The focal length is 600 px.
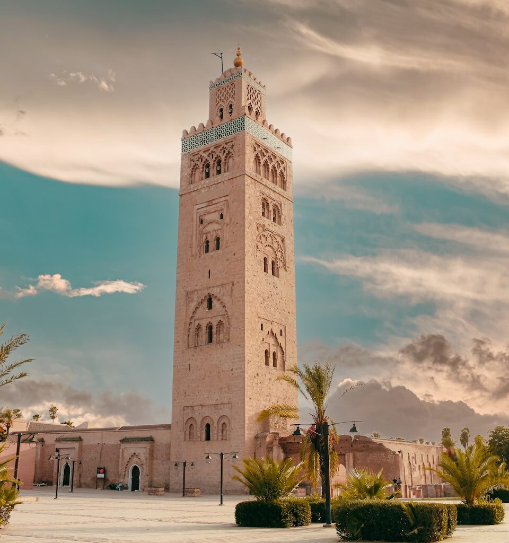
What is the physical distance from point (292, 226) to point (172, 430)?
1499cm

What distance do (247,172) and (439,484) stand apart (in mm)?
20357

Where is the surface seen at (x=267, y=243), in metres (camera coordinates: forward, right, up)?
(36.75, 0.80, 1.71)

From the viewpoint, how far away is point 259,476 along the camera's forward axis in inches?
600

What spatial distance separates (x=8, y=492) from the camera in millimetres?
13984

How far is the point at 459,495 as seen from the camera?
609 inches

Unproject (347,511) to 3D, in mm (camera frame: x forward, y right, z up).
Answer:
(11953, 1857, -4798)

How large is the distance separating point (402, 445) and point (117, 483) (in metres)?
17.0

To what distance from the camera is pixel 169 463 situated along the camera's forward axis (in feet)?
113

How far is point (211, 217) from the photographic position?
3719 cm

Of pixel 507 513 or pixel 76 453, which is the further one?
pixel 76 453

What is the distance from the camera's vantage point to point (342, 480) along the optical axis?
31.6 meters

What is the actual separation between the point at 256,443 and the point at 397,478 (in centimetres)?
764

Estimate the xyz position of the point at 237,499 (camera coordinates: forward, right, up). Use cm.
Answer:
(2797, -78, -1063)

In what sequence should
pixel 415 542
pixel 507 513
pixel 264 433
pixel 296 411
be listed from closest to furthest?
1. pixel 415 542
2. pixel 507 513
3. pixel 296 411
4. pixel 264 433

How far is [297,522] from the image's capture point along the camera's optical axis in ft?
48.9

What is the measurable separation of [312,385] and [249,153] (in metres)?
20.4

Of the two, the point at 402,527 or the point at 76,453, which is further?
the point at 76,453

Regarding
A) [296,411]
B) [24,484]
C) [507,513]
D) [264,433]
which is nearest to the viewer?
[507,513]

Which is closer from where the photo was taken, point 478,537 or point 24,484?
point 478,537

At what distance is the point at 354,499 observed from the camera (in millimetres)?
12484

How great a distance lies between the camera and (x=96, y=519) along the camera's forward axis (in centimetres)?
1636

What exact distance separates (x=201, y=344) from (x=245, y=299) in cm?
394
